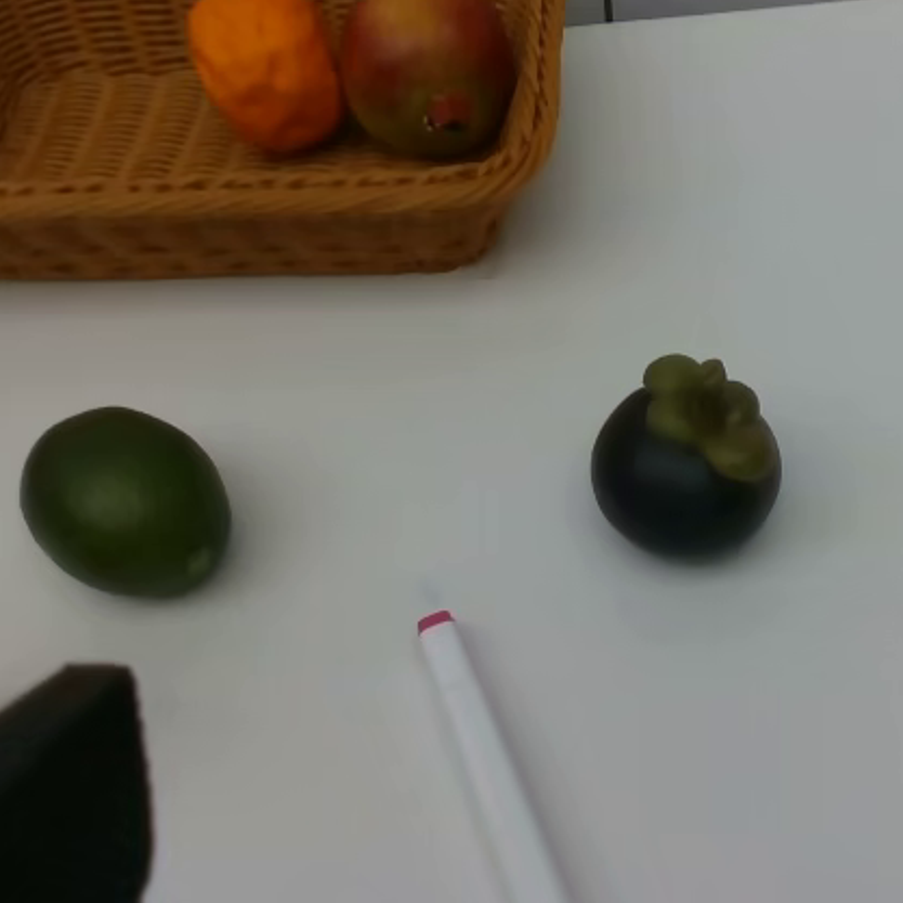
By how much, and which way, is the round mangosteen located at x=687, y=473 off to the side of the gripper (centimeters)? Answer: Probably 2.5 centimeters right.
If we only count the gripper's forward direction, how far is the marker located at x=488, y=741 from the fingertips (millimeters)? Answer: 217 millimeters forward.
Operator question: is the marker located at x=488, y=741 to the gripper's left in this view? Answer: yes
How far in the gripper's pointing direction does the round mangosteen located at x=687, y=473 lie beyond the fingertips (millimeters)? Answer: Approx. 264 millimeters.
